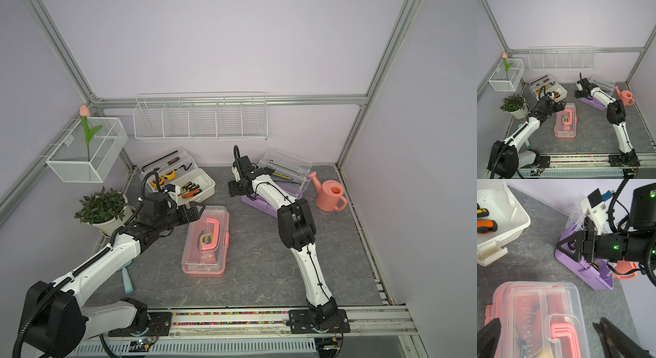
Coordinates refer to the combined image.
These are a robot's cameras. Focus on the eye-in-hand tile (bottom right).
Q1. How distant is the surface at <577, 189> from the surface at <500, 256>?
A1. Approx. 45.9 cm

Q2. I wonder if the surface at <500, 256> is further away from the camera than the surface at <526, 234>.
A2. No

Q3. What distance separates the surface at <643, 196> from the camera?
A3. Approx. 16.0 cm

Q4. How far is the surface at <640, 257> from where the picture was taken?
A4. Approx. 19.7 cm

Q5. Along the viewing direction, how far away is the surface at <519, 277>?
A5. Approx. 25.3 cm

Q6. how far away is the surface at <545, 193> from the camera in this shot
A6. Approx. 42.1 cm

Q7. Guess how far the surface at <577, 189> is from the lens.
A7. Approx. 46.2 cm

